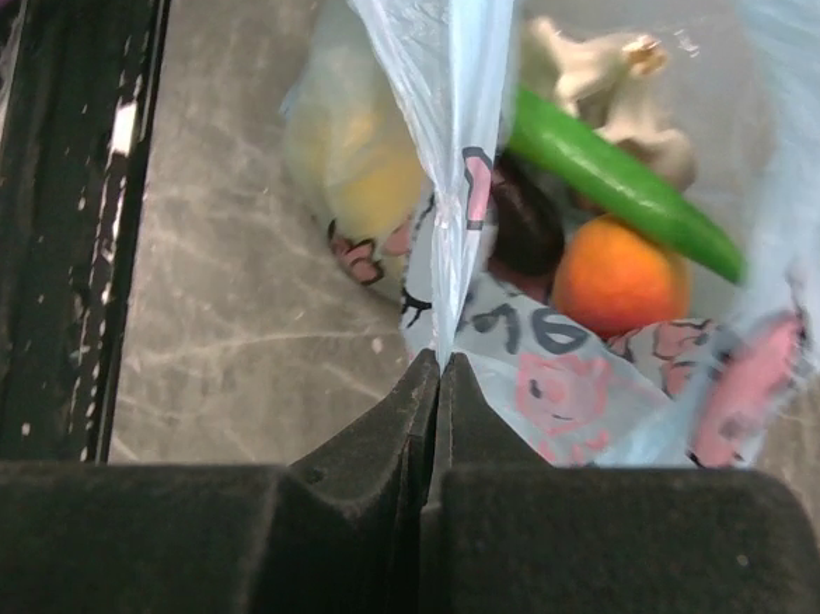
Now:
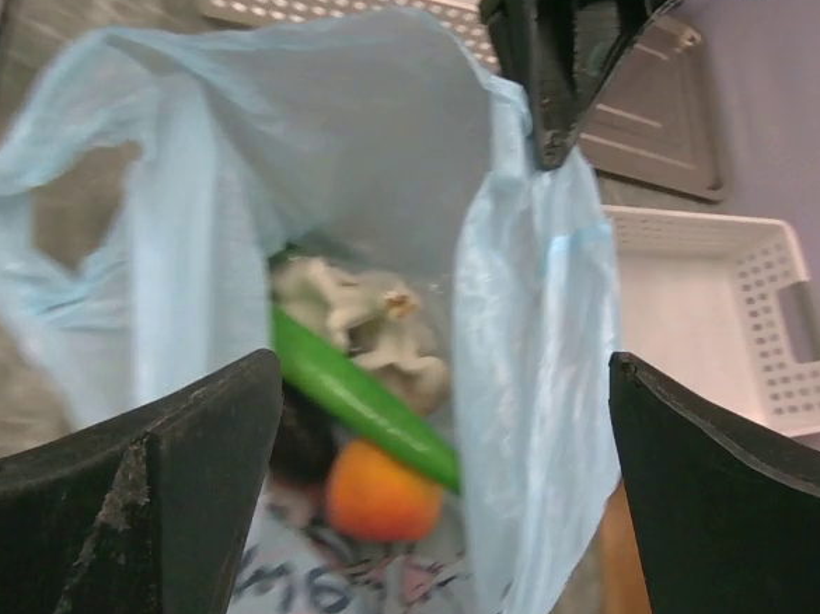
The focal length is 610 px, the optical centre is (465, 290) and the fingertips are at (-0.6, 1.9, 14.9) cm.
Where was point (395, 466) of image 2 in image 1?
[645, 243]
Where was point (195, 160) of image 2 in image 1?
out of view
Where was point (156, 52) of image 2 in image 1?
out of view
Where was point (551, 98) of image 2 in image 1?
out of view
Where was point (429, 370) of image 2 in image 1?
[672, 145]
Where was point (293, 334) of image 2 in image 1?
[521, 98]
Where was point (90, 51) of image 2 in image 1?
out of view
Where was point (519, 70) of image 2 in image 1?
out of view
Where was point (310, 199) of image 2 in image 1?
out of view
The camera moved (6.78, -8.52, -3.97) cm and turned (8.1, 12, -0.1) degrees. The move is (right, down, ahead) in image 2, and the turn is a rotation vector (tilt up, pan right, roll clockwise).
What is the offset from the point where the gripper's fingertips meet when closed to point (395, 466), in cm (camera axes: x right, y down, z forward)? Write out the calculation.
Match in image 1: (645, 243)
Lens distortion: small
Corrected for the turn = (645, 243) rotated by (-8.1, -12, 0.1) degrees = (512, 330)
Shift in y = 330 - 466 = -136 px
Pixels from centre = 330 - 290 = 40 px
Depth = (focal length · move down - pixels from centre · move ahead) / shift = (610 · (-8.52) - 40 · (-3.97)) / (-136) = (-5197.2 - (-158.8)) / (-136) = -5038.4 / (-136) = 37.0 cm
Right of the camera = (x - centre x) · depth / focal length = (395 - 465) · 37.0 / 610 = -4.2 cm
Down from the camera = (y - centre y) · depth / focal length = (466 - 290) · 37.0 / 610 = 10.7 cm
From the fingertips = (right, down, depth) - fingertips = (-4.2, 10.7, 37.0) - (-0.6, 1.9, 14.9) = (-3.6, 8.8, 22.1) cm
Between the fingers? no
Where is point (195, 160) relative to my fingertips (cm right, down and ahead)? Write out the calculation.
Match in image 1: out of view, so can't triangulate
Depth ≈ 29.3 cm
Right of the camera = (x - centre x) · depth / focal length = (195 - 465) · 29.3 / 610 = -13.0 cm
Down from the camera = (y - centre y) · depth / focal length = (160 - 290) · 29.3 / 610 = -6.2 cm
From the fingertips = (right, down, depth) - fingertips = (-13.0, -6.2, 29.3) - (-0.6, 1.9, 14.9) = (-12.4, -8.1, 14.4) cm
Between the fingers? no
